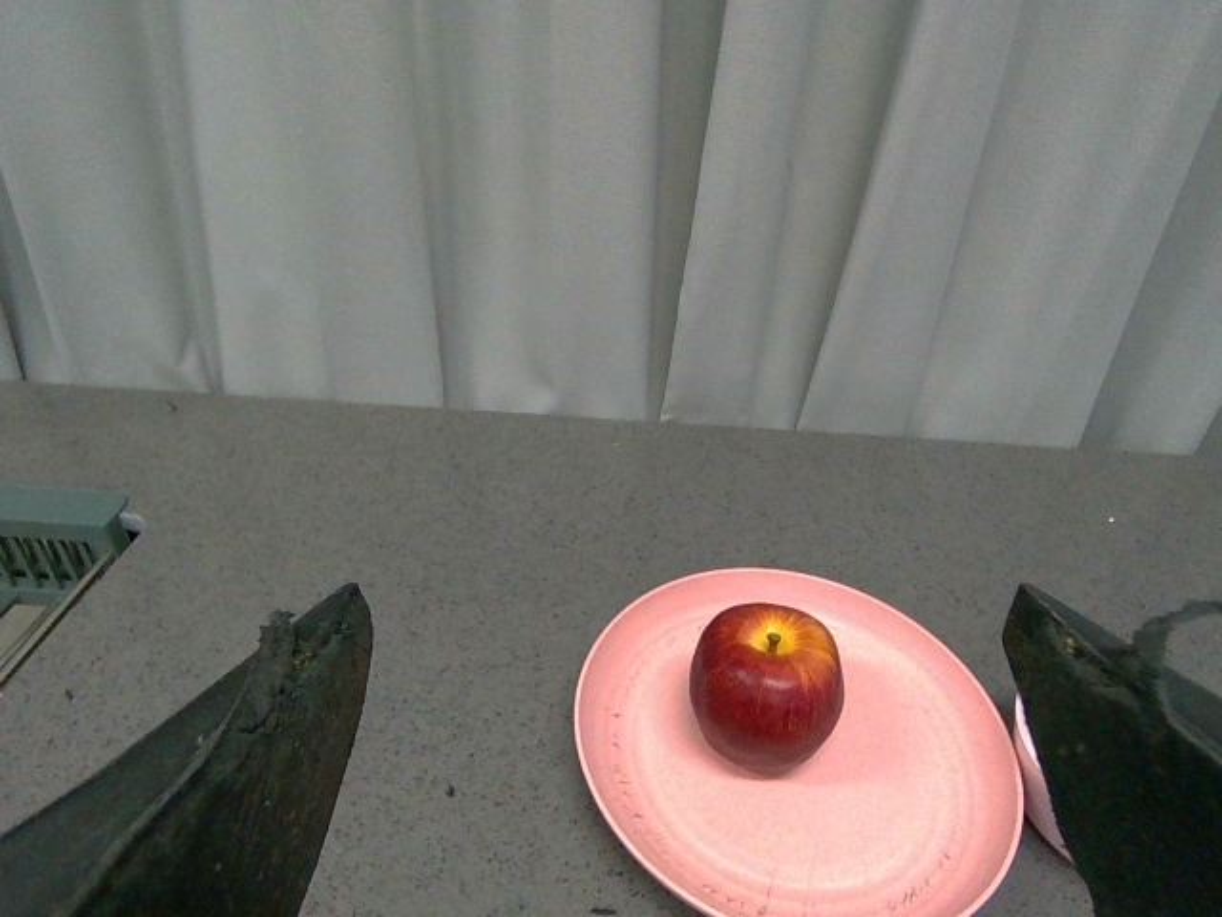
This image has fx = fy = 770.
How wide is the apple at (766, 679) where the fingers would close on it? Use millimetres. 73 millimetres
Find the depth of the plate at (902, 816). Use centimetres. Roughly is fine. 38 centimetres
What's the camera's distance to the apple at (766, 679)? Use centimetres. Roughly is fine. 36 centimetres
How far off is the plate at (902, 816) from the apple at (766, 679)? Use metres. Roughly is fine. 0.11 metres
